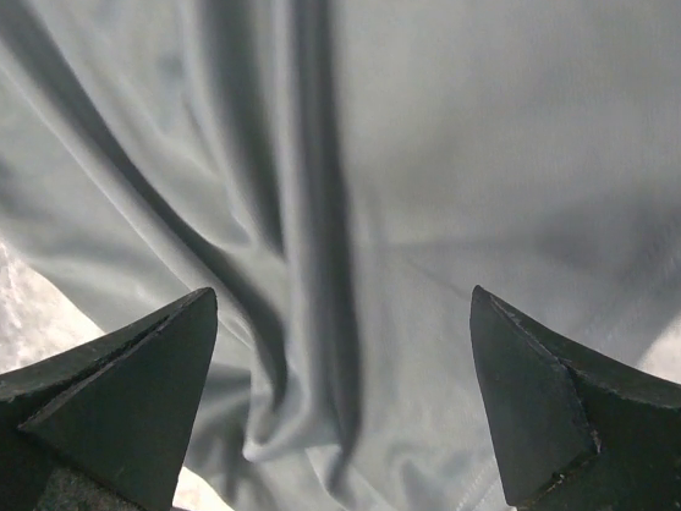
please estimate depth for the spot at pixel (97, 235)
about 27.4 centimeters
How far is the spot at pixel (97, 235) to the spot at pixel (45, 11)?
about 11.5 centimeters
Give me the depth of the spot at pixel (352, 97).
about 18.1 centimeters
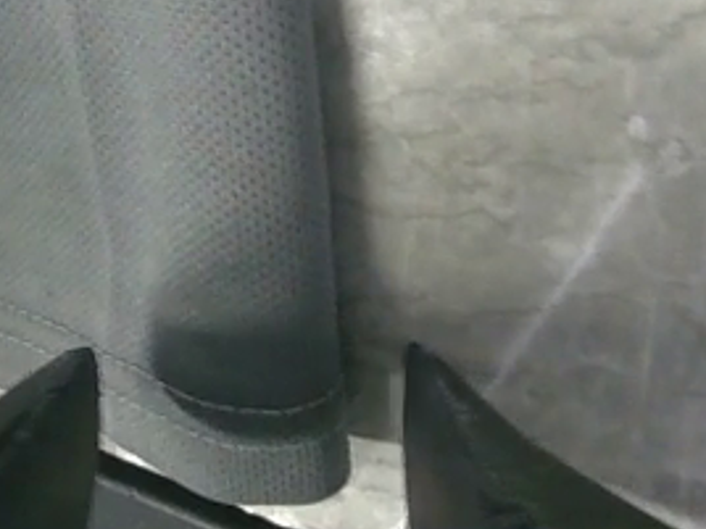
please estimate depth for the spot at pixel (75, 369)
about 13.2 centimeters
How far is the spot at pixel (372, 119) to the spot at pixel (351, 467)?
about 6.4 centimeters
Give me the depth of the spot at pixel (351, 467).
about 17.0 centimeters
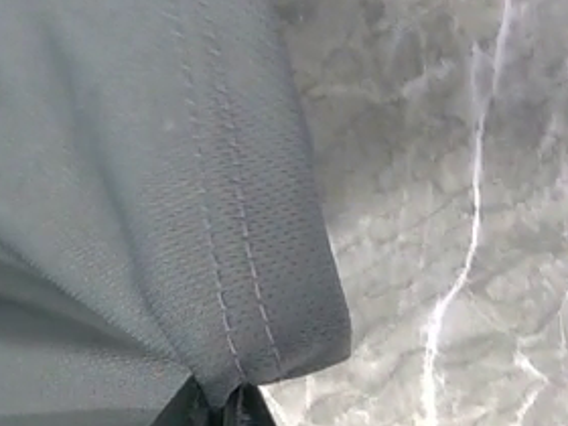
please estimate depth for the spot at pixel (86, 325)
about 20.6 centimeters
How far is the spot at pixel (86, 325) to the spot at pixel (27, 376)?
about 2.1 centimeters
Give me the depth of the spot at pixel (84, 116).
about 18.3 centimeters
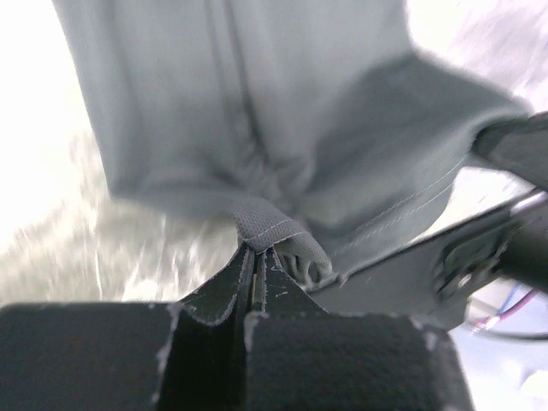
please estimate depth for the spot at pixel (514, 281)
about 34.8 centimeters
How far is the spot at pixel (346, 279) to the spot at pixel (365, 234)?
about 10.7 centimeters
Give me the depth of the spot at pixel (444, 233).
about 32.2 centimeters
